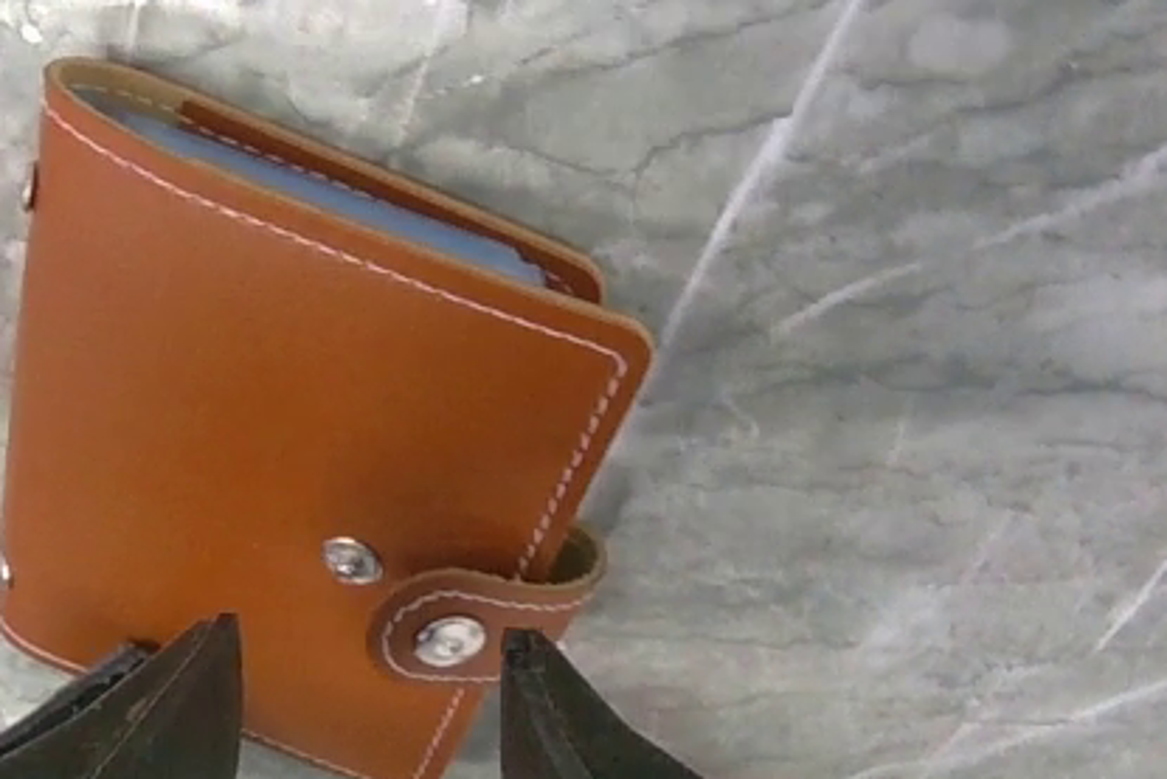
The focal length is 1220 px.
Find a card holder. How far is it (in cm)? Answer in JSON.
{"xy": [333, 367], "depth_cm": 15.1}
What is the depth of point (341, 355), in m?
0.150
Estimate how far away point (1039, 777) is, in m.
0.195
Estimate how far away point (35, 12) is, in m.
0.151
